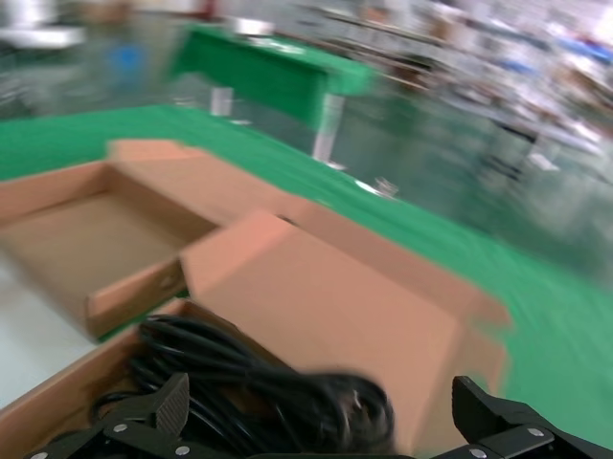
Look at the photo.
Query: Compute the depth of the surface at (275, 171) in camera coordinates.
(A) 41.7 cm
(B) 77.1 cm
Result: (B) 77.1 cm
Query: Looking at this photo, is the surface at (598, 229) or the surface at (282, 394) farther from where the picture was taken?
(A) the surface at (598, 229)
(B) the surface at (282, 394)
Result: (A) the surface at (598, 229)
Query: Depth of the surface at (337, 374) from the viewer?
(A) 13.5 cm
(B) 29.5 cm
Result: (B) 29.5 cm
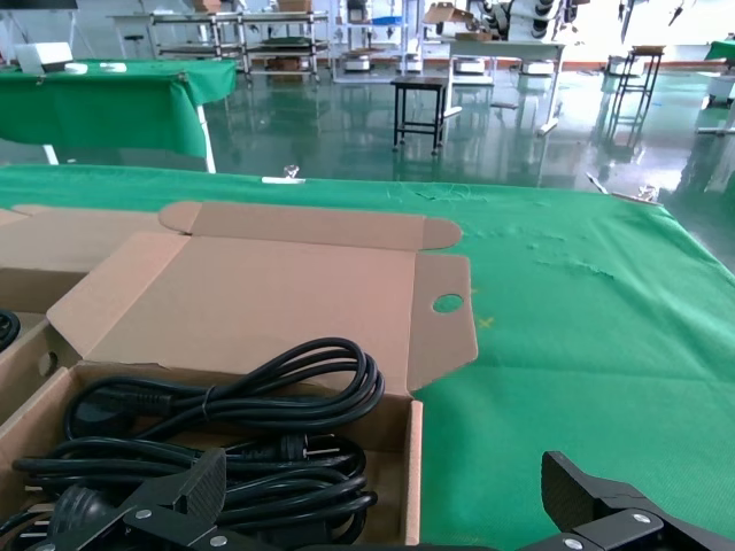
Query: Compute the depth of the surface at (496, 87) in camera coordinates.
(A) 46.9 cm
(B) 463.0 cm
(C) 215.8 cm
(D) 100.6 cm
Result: (B) 463.0 cm
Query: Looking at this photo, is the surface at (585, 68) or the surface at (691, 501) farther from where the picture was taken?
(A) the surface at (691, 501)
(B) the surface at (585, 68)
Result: (B) the surface at (585, 68)
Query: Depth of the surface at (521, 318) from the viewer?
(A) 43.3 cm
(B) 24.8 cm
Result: (A) 43.3 cm
